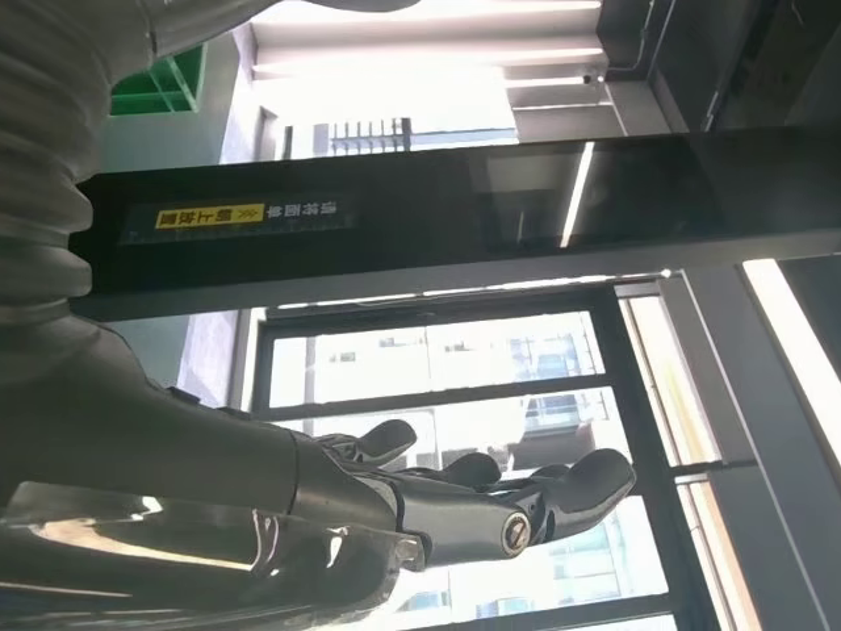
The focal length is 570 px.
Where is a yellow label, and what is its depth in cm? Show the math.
Position in the image: (218, 216)
Edges: (156, 220), (263, 212)
Span in the image = sqrt((263 - 156)^2 + (220 - 212)^2) = 107 px
True span: about 8.6 cm
Depth = focal length * true span / span in the image = 570 * 8.6 / 107 = 45.8 cm
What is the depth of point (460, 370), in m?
2.885
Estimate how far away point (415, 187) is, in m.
0.487
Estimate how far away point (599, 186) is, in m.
0.504
